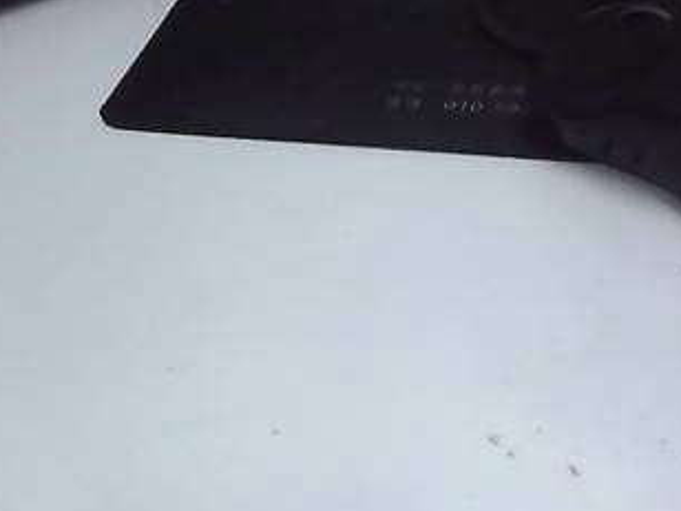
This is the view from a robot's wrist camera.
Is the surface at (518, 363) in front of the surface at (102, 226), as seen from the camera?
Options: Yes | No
Yes

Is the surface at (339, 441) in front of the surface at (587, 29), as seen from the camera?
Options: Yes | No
Yes

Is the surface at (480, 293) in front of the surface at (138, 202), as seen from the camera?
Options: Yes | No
Yes

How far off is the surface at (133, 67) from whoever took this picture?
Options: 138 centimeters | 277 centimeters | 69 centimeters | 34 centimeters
34 centimeters

